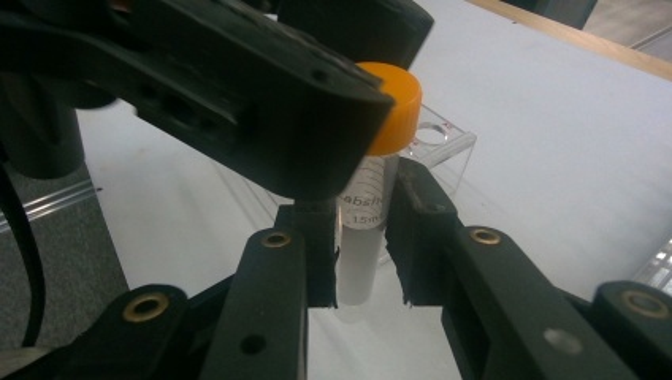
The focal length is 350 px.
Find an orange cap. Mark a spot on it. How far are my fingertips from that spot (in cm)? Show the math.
Where the fingertips would meet: pixel (362, 210), depth ~ 11.2 cm
Orange cap: pixel (400, 86), depth ~ 6.6 cm
Ahead = object depth - fingertip depth = 6.6 - 11.2 = -4.6 cm
Right of the fingertips ~ 0.4 cm
Down from the fingertips ~ -2.6 cm
Straight-line distance = sqrt(ahead**2 + right**2 + down**2) = sqrt((-4.6)**2 + 0.4**2 + (-2.6)**2) = 5.3 cm
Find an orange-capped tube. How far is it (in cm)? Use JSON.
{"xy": [365, 197], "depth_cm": 8.5}
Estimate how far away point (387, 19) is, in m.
0.09
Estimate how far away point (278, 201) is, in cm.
23.3
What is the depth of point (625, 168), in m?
0.26
